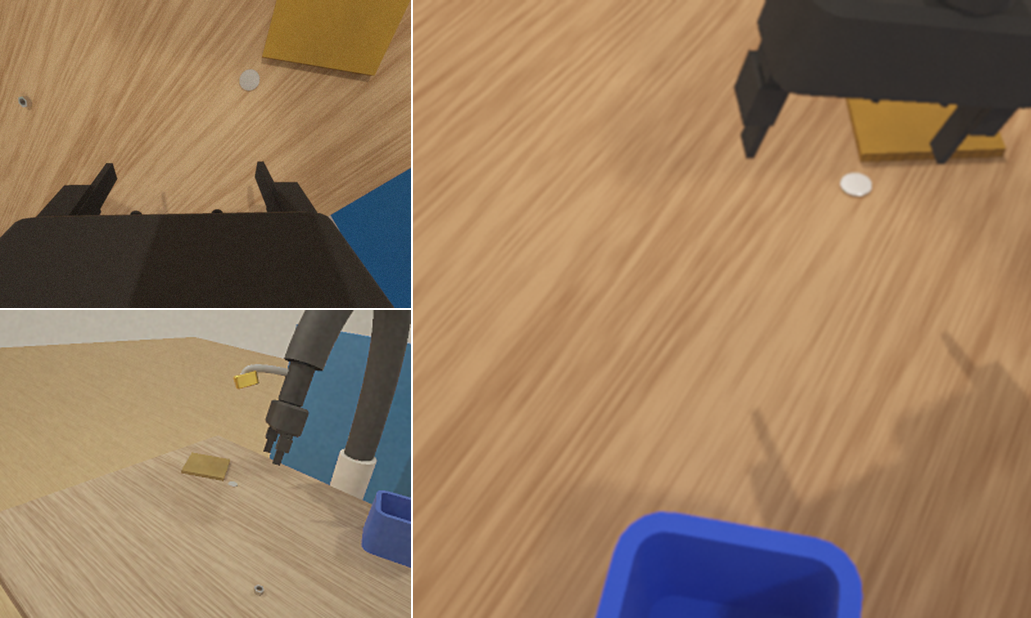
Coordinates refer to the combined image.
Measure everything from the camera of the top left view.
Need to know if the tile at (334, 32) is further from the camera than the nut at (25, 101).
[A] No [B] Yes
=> [A]
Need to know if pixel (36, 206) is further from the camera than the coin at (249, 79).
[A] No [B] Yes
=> [B]
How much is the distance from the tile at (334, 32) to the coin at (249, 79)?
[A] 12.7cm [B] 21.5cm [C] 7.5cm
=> [C]
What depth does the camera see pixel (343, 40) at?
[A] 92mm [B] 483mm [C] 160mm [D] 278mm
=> [C]
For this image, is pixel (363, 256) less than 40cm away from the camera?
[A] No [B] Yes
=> [A]
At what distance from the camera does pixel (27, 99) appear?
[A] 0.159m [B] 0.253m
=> [B]
